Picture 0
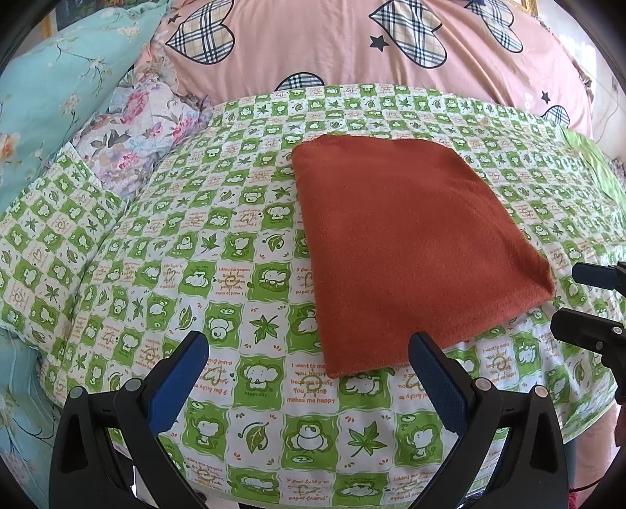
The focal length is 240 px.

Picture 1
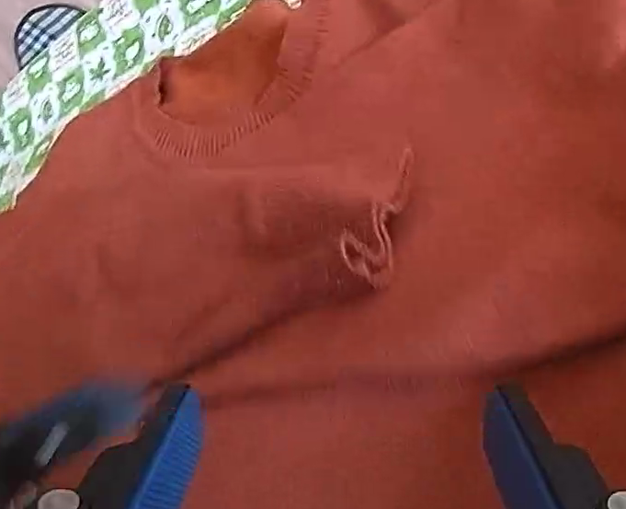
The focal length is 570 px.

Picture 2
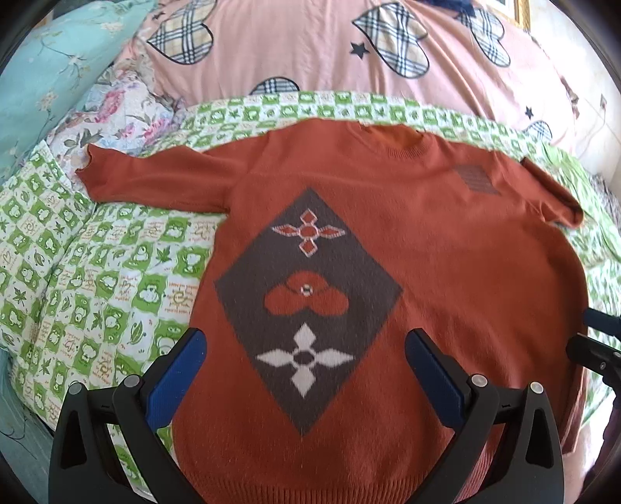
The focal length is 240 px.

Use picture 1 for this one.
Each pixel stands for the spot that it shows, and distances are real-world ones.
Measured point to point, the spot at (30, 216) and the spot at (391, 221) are 12.1 inches apart.
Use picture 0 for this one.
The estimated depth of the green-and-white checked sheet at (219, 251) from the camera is 10.4 inches.
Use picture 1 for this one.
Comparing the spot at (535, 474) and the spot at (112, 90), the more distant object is the spot at (112, 90).
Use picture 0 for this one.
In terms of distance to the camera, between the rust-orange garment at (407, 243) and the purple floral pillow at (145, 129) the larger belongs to the purple floral pillow.
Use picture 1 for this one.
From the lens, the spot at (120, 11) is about 17.5 inches away.
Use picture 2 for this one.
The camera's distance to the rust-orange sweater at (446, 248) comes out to 9.0 inches.
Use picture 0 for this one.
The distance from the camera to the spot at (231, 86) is 18.5 inches.
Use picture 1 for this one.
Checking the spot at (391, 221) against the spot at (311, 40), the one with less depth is the spot at (391, 221).
